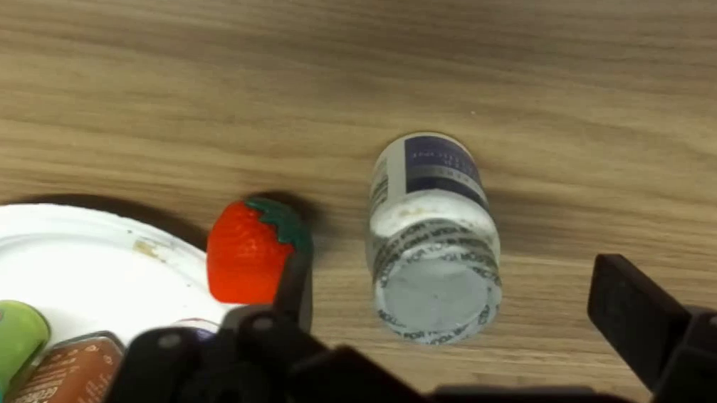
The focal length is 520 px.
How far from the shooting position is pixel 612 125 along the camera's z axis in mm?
219

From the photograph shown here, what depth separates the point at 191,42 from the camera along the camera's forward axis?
21.3cm

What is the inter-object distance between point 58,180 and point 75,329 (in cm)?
9.5

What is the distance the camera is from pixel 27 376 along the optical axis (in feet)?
0.912

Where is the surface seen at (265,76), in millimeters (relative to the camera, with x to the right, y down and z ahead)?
(-39, -52, 218)

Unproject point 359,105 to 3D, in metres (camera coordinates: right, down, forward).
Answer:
(0.001, -0.041, 0.222)

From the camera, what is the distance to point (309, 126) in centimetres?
22.7

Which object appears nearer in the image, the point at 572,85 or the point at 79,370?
the point at 572,85

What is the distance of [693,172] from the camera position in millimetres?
227

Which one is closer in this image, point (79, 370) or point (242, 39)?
point (242, 39)

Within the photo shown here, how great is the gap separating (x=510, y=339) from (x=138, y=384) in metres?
0.223

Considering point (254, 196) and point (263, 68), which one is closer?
point (263, 68)

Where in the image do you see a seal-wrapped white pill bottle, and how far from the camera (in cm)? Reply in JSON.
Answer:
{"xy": [436, 233], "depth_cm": 16.0}

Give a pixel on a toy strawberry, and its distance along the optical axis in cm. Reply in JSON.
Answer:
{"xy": [249, 253], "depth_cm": 21.2}

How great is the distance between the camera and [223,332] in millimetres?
121

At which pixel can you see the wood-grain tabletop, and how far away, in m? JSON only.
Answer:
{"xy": [110, 104], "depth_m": 0.228}

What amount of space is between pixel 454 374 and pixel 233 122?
0.598ft

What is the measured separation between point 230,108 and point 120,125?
0.169 feet

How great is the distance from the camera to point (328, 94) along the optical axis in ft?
0.723

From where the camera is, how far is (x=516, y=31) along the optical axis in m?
0.204
